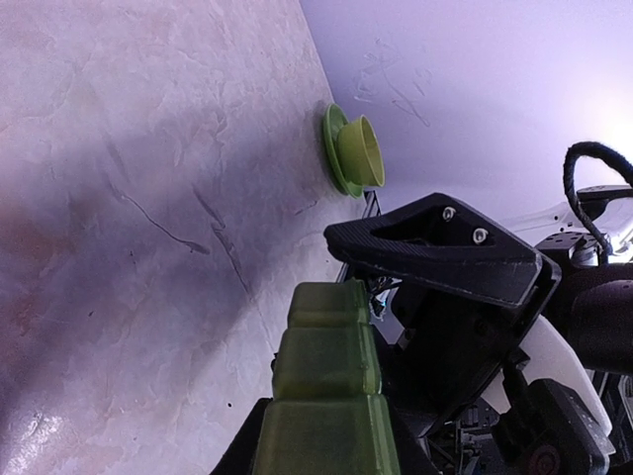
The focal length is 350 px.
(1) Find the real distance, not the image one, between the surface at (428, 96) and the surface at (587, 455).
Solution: About 650 mm.
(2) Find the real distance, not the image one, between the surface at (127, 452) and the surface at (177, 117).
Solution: About 200 mm.
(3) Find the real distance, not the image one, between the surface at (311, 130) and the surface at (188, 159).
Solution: About 256 mm.
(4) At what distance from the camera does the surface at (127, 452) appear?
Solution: About 127 mm.
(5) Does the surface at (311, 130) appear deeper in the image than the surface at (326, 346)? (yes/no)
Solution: Yes.
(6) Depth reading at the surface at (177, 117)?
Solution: About 210 mm.
